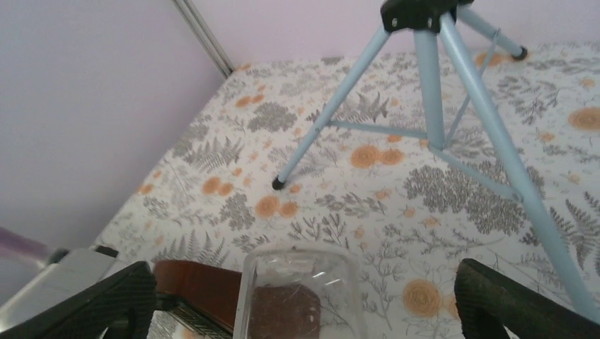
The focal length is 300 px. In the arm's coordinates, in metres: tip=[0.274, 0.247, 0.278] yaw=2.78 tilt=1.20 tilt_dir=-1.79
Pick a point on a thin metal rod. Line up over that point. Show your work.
Thin metal rod: pixel (543, 222)
Going straight down, the gripper lands: below the picture
Error right in the picture ≈ 0.129 m
Error up in the picture ≈ 0.091 m
Picture right, in the arm's axes = (cos(yaw), sin(yaw)) = (cos(2.78), sin(2.78)) = (-0.935, 0.354)
Picture up, in the arm's axes = (-sin(yaw), cos(yaw)) = (-0.354, -0.935)
Move = error right × picture right + error up × picture up = 0.129 × (-0.935, 0.354) + 0.091 × (-0.354, -0.935) = (-0.153, -0.039) m
Goal = tip + move = (0.274, 0.247) + (-0.153, -0.039) = (0.121, 0.208) m
Length of the move = √((-0.153)² + (-0.039)²) = 0.158 m
Lined up already (within 0.02 m)? 0.158 ≥ 0.02, so no
